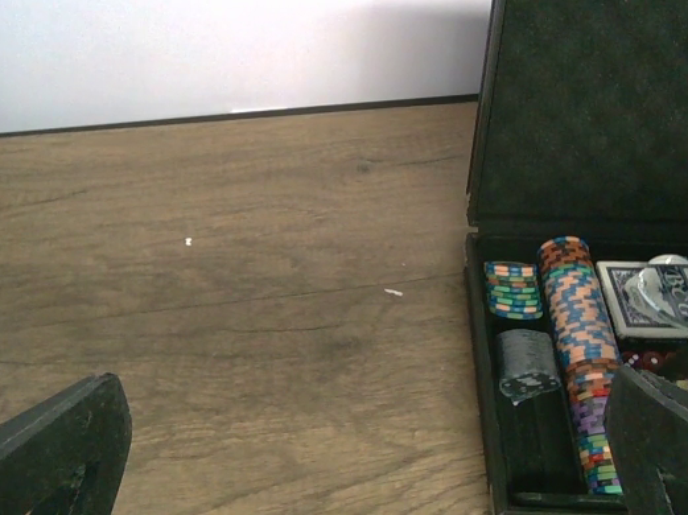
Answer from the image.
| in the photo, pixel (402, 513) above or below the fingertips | below |
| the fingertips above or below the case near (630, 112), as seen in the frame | below |
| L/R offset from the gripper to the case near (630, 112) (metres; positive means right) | 0.193 |
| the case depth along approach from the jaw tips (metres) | 0.300 |
